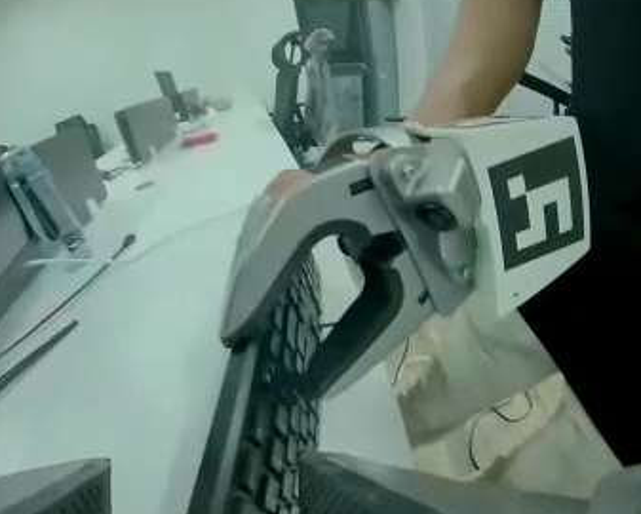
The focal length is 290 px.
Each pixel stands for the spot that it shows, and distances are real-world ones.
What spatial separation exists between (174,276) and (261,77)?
3134 mm

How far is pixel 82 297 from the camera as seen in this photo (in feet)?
1.145

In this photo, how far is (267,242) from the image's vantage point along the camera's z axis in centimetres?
13.5

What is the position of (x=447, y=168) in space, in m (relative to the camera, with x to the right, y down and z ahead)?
(0.056, -0.039, 0.132)

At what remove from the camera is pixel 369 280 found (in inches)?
7.24

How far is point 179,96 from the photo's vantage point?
75.59 inches

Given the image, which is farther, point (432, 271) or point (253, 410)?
point (432, 271)

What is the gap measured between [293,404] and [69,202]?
2.407ft

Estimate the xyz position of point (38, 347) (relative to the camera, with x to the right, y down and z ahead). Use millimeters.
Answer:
(-369, 110, 247)

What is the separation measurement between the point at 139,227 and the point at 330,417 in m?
0.547

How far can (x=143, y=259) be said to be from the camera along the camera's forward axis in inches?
16.98

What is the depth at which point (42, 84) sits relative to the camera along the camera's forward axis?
1978 millimetres

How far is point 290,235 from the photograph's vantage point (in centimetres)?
13.8

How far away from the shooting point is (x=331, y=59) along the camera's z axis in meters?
2.716

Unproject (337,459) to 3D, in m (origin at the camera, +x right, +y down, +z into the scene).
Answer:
(0.010, 0.063, 0.080)

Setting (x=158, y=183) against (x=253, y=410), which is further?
(x=158, y=183)

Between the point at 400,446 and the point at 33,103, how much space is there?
3994mm

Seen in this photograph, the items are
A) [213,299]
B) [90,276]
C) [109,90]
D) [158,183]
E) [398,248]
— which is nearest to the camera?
[398,248]

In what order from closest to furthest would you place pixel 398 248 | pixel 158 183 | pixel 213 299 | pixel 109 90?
1. pixel 398 248
2. pixel 213 299
3. pixel 158 183
4. pixel 109 90

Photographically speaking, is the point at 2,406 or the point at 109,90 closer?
the point at 2,406

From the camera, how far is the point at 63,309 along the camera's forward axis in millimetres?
324

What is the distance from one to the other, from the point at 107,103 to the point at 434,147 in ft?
11.559

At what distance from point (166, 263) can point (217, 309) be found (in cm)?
15.9
